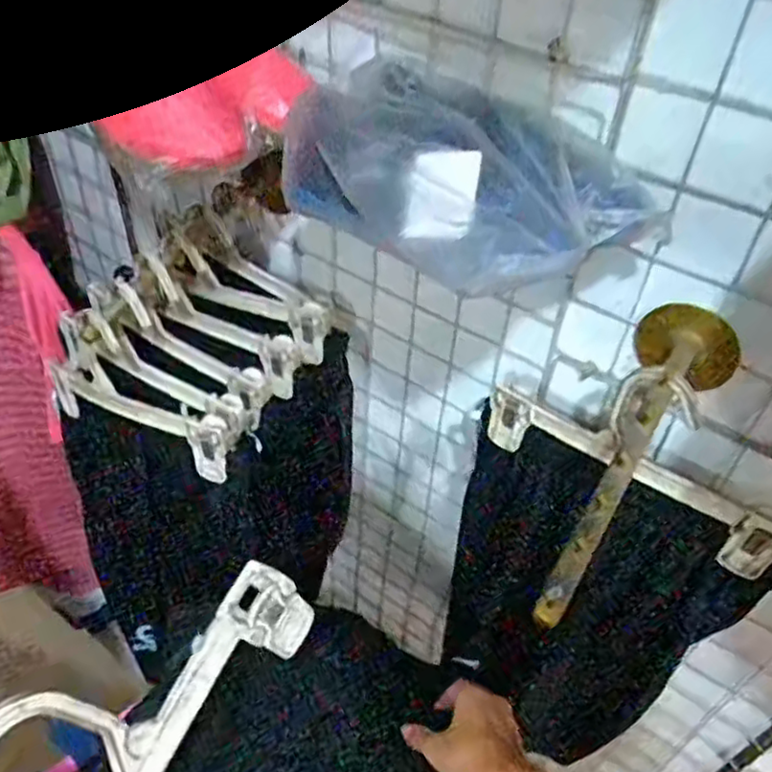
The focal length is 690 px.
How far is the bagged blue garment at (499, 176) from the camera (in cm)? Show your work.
Edge pixels: (295, 104), (667, 239)
True size ~ 24.8 cm
Size in pixels = sqrt((667 - 295)**2 + (239 - 104)**2) = 396 px
Distance = focal length * true size / size in pixels = 690 * 24.8 / 396 = 43.2 cm
